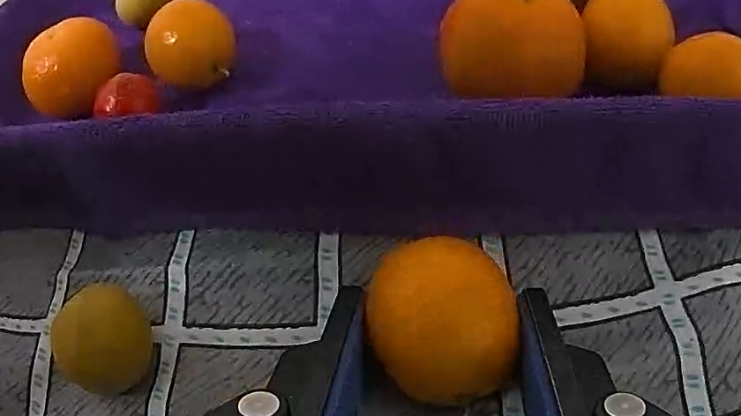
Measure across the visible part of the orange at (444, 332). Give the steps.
Physical size ≈ 3.5 cm
Edges: (422, 240), (461, 403)
Apparent size = √((461 − 422)² + (403 − 240)²) = 168 px
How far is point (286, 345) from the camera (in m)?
0.122
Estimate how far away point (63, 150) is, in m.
0.122
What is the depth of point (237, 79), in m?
0.178
